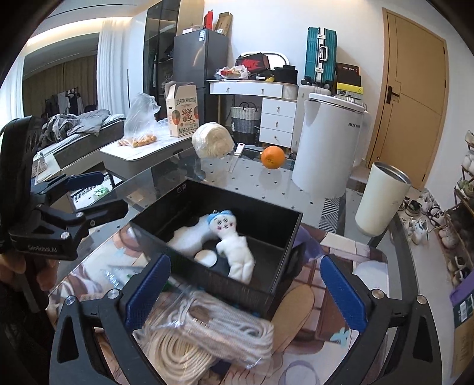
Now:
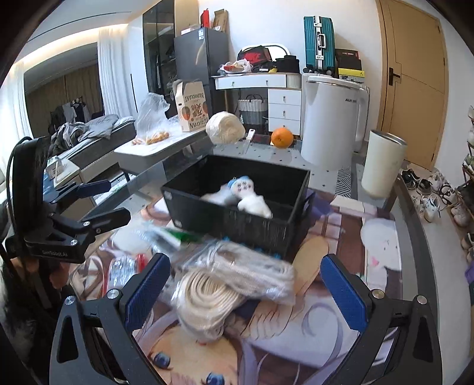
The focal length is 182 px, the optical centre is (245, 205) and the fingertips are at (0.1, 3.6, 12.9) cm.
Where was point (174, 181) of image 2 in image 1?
[146, 212]
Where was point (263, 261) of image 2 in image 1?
[241, 322]
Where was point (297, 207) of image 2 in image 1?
[284, 266]
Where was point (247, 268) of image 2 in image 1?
[222, 333]
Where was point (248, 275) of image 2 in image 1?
[222, 341]
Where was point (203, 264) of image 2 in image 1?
[173, 326]
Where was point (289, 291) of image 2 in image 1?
[265, 359]
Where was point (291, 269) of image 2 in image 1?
[271, 330]
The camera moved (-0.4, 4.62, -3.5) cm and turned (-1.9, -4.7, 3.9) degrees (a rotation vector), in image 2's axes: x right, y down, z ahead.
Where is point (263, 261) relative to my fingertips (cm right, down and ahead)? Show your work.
Match in image 1: (241, 322)
Lens distortion: too large to triangulate
Estimated depth: about 18.3 cm
Right of the camera: about 1.9 cm
Down from the camera: about 5.8 cm
Offset = (right, down, depth) - fingertips = (1.9, 5.8, 18.3) - (0.1, 3.6, 12.9) = (1.8, 2.2, 5.4) cm
Would closing now pinch that exact spot? no
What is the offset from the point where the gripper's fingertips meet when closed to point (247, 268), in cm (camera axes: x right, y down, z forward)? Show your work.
Match in image 1: (222, 333)
Lens distortion: too large to triangulate
Estimated depth: about 16.3 cm
Right of the camera: about 0.1 cm
Down from the camera: about 5.9 cm
Offset = (right, down, depth) - fingertips = (0.1, 5.9, 16.3) - (0.1, 3.6, 12.9) = (0.0, 2.3, 3.4) cm
Would closing now pinch that exact spot? no
